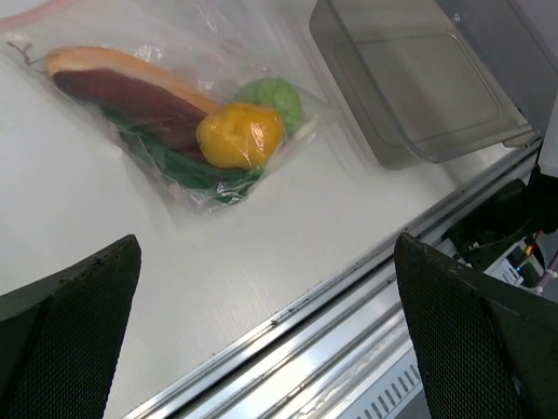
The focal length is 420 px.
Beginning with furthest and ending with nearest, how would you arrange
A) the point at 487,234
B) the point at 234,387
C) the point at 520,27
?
1. the point at 520,27
2. the point at 487,234
3. the point at 234,387

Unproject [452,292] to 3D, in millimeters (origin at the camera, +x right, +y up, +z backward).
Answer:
(43, -20, -106)

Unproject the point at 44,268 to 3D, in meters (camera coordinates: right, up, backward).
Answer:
(-0.207, -0.052, -0.368)

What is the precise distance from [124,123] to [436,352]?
15.77 inches

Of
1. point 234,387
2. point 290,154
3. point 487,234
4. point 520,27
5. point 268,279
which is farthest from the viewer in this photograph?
point 520,27

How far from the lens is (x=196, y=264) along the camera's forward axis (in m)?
0.425

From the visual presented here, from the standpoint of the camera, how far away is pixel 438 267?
0.116 metres

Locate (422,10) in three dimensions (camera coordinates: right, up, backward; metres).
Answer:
(0.258, 0.359, -0.745)

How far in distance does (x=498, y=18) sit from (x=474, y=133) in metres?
0.242

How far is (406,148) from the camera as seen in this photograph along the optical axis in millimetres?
499

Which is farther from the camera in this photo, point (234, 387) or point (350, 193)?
point (350, 193)

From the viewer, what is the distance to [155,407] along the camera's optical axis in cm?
36.6

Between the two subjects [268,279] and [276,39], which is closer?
[268,279]

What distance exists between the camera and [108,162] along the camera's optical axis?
16.73 inches

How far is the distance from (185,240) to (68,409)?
33.4 cm

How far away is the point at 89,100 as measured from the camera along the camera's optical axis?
0.437 m

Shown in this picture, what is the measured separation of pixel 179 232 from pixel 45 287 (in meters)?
0.336

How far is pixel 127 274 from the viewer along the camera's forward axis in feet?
0.449

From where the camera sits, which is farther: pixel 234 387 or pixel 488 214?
pixel 488 214

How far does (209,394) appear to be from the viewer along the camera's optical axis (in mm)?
386

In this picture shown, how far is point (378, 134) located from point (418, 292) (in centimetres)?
43.5

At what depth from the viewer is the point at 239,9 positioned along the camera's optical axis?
0.577 meters

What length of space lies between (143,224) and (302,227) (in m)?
0.178
